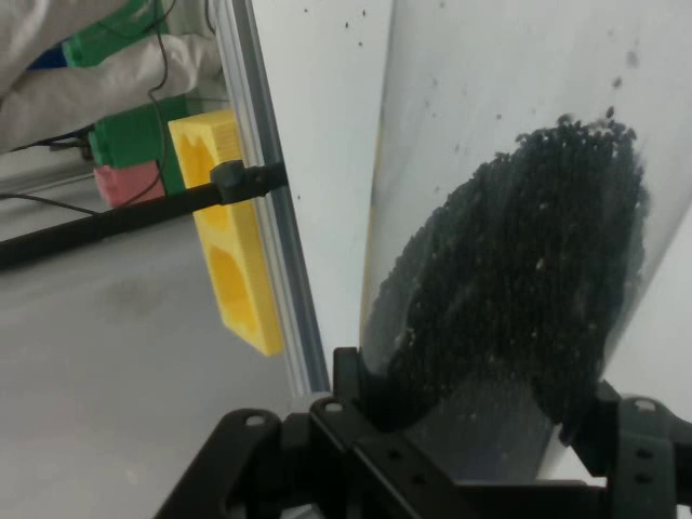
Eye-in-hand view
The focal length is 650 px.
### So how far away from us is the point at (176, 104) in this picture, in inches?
86.8

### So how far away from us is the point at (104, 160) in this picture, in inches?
85.3

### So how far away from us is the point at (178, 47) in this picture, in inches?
74.8

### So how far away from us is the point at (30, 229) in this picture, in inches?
95.1

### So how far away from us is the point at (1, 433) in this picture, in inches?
44.5

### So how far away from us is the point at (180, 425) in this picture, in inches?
41.7

